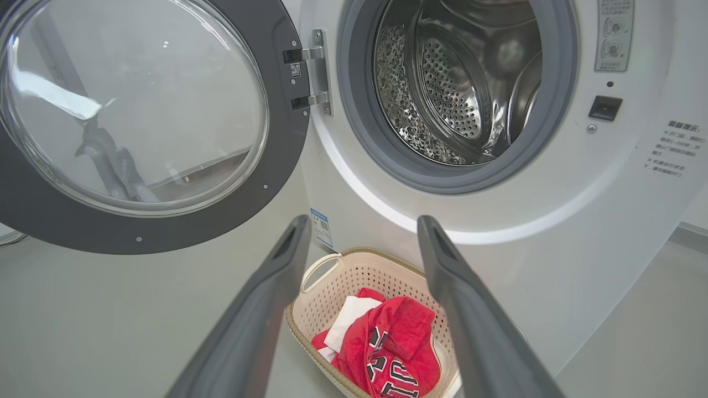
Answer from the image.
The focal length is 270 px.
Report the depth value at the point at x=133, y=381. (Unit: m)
0.503 m
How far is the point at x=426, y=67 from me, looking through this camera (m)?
0.670 m
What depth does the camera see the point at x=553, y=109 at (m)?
0.273 m
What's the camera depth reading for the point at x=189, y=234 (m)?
0.421 m
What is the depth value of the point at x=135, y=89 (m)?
0.319 m
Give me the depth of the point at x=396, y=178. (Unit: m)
0.454 m
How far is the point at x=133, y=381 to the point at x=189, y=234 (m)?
0.346 m
